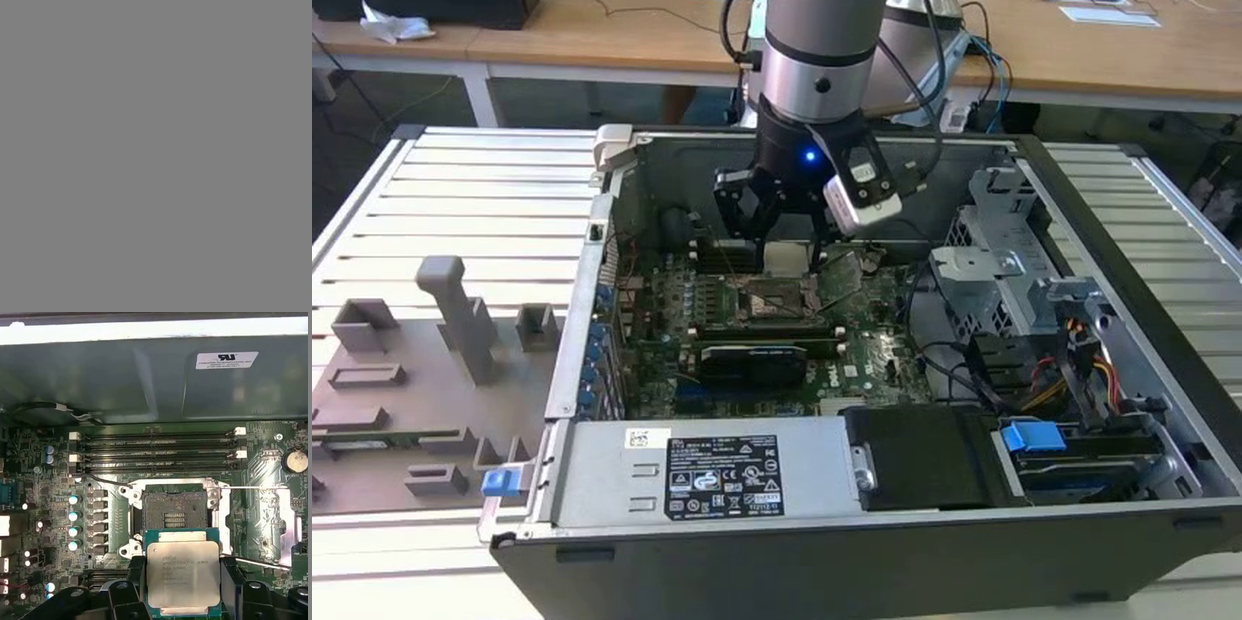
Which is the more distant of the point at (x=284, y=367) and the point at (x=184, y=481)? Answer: The point at (x=184, y=481)
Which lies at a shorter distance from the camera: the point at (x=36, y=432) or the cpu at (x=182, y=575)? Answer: The cpu at (x=182, y=575)
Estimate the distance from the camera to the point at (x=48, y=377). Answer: ~15.0 cm
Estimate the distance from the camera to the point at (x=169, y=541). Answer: ~15.5 cm
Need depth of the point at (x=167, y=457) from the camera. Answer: ~23.7 cm
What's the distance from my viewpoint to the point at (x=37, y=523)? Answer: ~23.7 cm
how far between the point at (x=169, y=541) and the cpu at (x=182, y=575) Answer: ~2.1 cm
